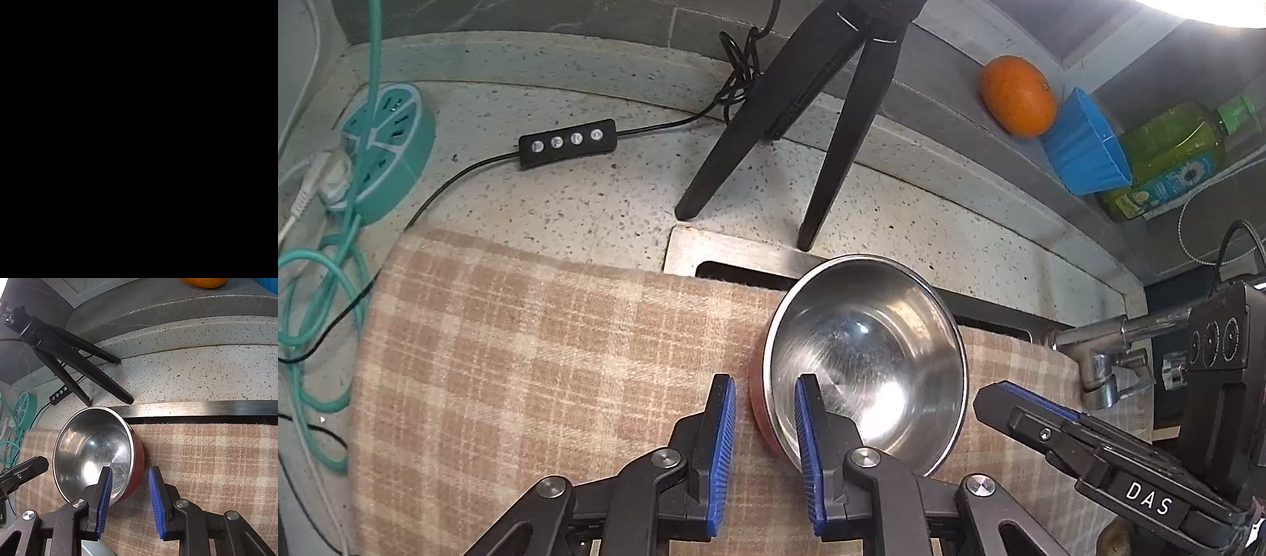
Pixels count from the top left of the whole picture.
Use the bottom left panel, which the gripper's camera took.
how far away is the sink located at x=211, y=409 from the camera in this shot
Approximately 19.9 centimeters.
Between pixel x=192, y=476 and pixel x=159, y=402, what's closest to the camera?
Pixel x=192, y=476 is nearer the lens.
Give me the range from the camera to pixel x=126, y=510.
It's 17.3 centimeters away.
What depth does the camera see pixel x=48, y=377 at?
38.6 centimeters.
